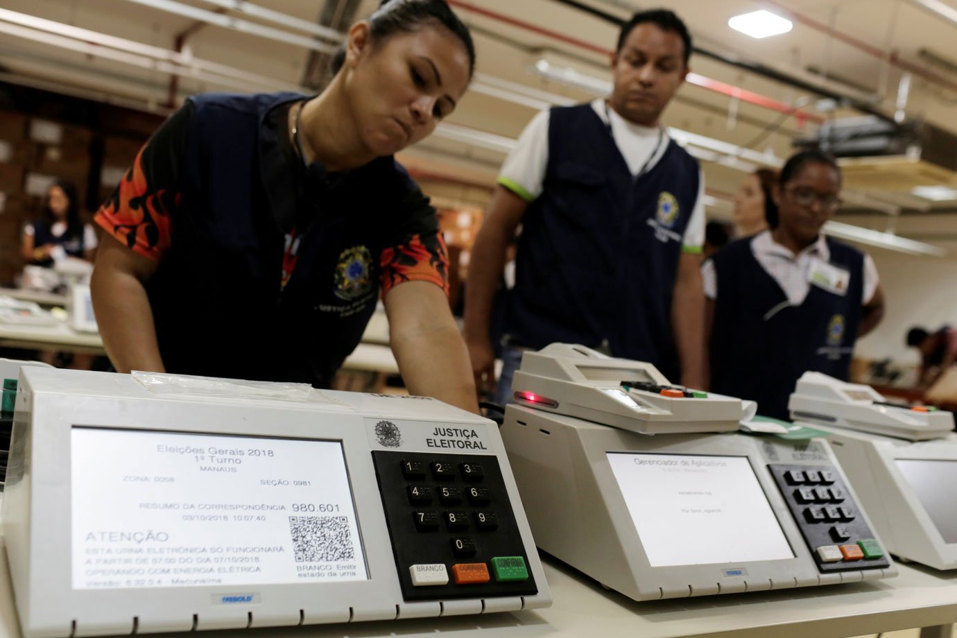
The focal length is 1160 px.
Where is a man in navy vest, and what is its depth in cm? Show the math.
Position in the image: (600, 225)
Edge pixels: (505, 400), (660, 10)
Size in pixels = √((660 − 505)² + (400 − 10)²) = 420 px
Real size ≈ 94.0 cm
Distance = focal length × real size ÷ size in pixels = 1160 × 94.0 ÷ 420 = 259.6 cm
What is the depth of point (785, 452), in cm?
183.0
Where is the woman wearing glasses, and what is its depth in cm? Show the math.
Position in the image: (788, 295)
Edge pixels: (758, 411), (831, 157)
Size in pixels = √((831 − 758)² + (411 − 157)²) = 264 px
Real size ≈ 69.0 cm
Distance = focal length × real size ÷ size in pixels = 1160 × 69.0 ÷ 264 = 303.2 cm
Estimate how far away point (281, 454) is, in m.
1.540
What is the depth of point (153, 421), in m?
1.500
